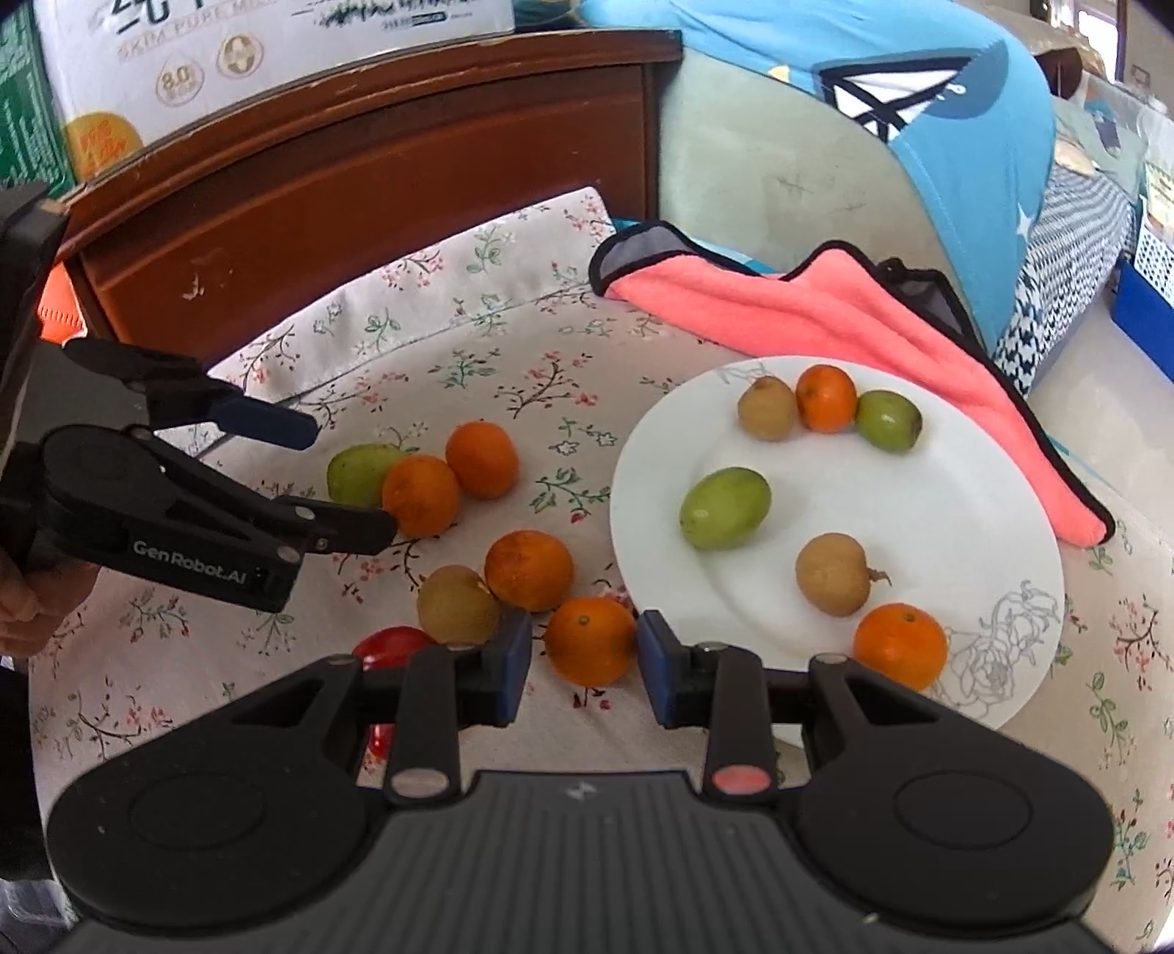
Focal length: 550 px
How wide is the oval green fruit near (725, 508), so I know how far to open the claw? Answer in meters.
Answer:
Probably around 0.038 meters.
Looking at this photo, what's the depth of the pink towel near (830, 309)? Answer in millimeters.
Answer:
Somewhere near 271 millimeters.
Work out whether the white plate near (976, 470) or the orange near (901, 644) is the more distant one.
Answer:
The white plate is further away.
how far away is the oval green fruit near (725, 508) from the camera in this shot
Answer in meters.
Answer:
Roughly 0.191 meters from the viewpoint.
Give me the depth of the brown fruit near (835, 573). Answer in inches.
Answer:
Depth: 6.7 inches.
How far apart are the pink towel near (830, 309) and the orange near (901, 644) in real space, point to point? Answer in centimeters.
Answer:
20.0 centimeters or so.
